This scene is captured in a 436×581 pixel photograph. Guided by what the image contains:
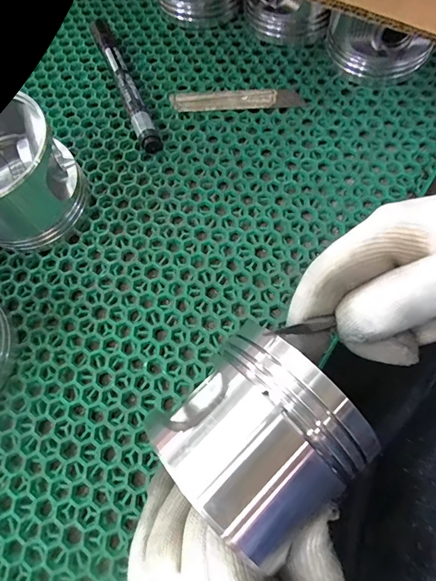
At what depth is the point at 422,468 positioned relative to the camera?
0.861 feet

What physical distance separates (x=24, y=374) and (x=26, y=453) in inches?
1.79

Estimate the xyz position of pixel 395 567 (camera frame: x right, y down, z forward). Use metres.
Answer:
(0.120, 0.188, 0.248)

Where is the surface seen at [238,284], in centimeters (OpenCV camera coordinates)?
(1.3, -0.4, 24.1)

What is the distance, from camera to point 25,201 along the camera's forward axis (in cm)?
22.5

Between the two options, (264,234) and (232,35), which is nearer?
(264,234)

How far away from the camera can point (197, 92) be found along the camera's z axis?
0.30 meters

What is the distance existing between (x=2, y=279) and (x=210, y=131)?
0.609 feet

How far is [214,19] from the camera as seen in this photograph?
321mm

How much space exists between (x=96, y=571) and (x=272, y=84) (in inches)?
13.75

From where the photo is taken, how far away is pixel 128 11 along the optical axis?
339mm

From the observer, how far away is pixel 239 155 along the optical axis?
275 millimetres

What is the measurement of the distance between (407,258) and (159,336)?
149mm

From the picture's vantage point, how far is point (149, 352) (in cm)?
23.1

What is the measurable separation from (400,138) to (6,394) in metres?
0.32

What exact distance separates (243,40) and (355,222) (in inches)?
7.71

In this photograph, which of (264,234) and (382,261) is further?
(264,234)

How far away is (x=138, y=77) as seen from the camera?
12.08 inches

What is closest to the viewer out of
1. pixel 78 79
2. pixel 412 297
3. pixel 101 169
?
pixel 412 297

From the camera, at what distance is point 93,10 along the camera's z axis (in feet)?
1.12

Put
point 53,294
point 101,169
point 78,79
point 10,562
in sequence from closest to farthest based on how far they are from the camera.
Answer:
1. point 10,562
2. point 53,294
3. point 101,169
4. point 78,79

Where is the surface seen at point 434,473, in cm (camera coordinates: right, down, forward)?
(14.9, 12.6, 25.3)

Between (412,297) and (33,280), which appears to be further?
(33,280)
